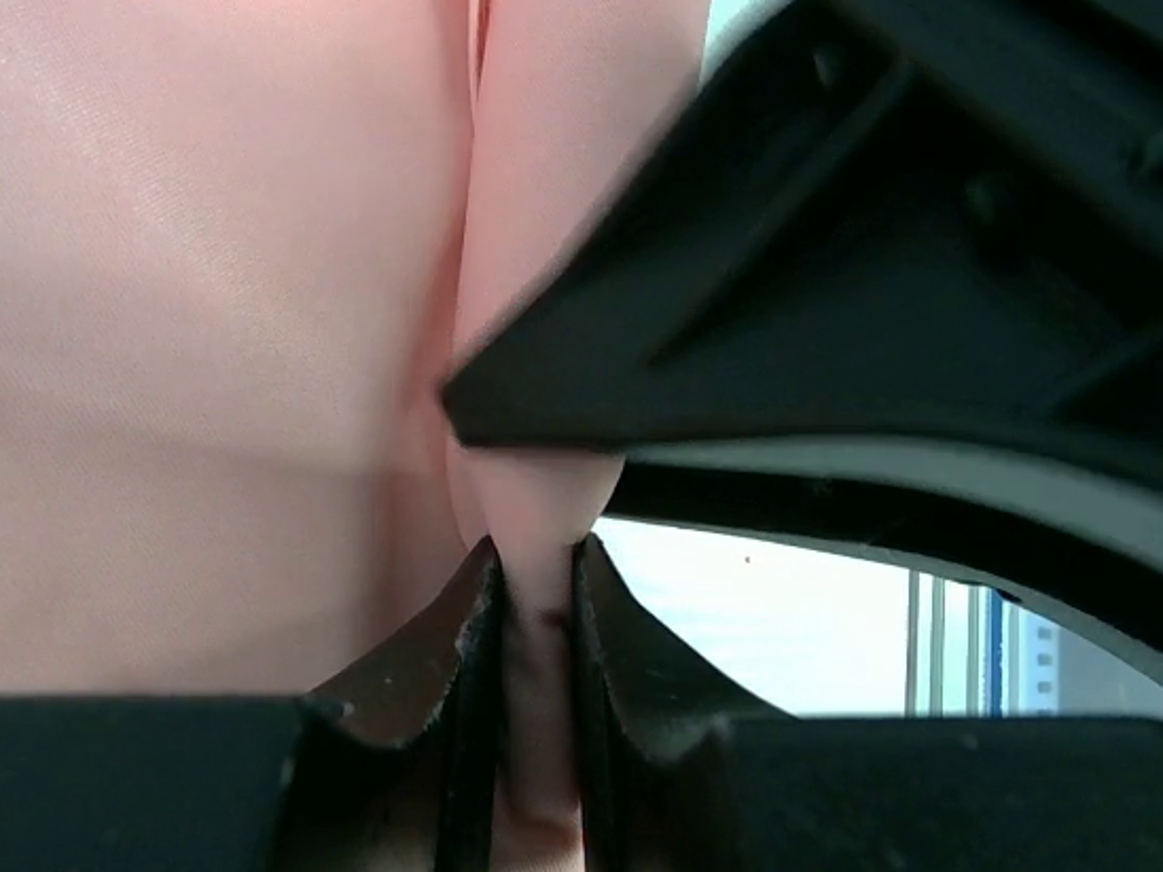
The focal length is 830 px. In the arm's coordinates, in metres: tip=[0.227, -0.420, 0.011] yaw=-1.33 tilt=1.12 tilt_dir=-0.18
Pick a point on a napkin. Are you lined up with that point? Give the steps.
Napkin: at (541, 636)
Where the gripper would land if lowered vertically: (502, 550)
Gap right in the picture ≈ -0.009 m (measured parallel to the ground, though from here the point appears right of the landing spot)
Gap up in the picture ≈ -0.012 m
Picture right, in the arm's axes = (cos(yaw), sin(yaw)) = (cos(-1.33), sin(-1.33)) = (0.238, -0.971)
Picture up, in the arm's axes = (-sin(yaw), cos(yaw)) = (0.971, 0.238)
Move = gap right × picture right + gap up × picture up = -0.009 × (0.238, -0.971) + (-0.012) × (0.971, 0.238) = (-0.014, 0.006) m
Goal = tip + move = (0.227, -0.420) + (-0.014, 0.006) = (0.213, -0.414) m
Distance to move = √((-0.014)² + 0.006²) = 0.015 m
Lined up (within 0.02 m)? 0.015 < 0.02, so yes
